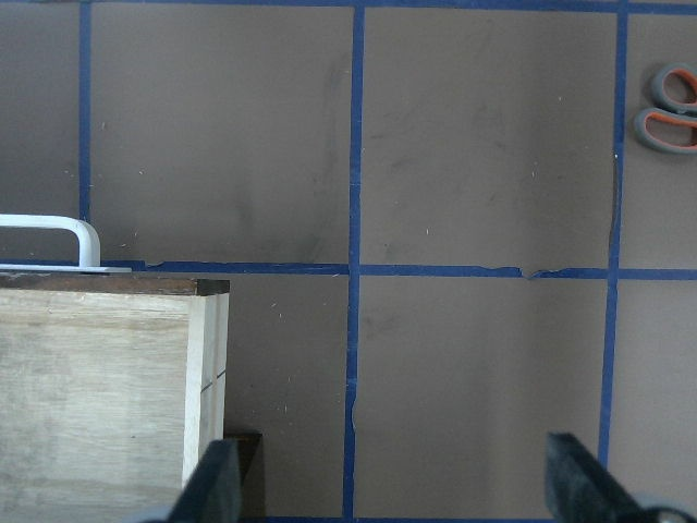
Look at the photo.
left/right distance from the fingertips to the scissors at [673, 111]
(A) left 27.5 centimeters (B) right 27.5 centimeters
B
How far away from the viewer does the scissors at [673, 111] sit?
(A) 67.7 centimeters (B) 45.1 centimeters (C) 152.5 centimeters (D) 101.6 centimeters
B
